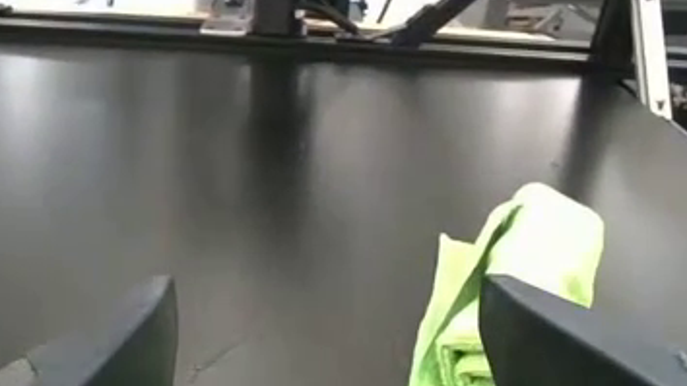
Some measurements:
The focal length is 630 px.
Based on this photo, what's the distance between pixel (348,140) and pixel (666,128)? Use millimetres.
about 324 mm
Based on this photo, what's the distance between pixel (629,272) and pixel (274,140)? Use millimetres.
about 280 mm
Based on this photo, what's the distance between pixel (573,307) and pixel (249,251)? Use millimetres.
about 295 mm
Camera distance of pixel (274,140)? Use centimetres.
about 52.9 cm
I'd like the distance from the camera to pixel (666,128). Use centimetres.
about 64.7 cm
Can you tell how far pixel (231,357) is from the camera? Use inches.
about 11.5 in
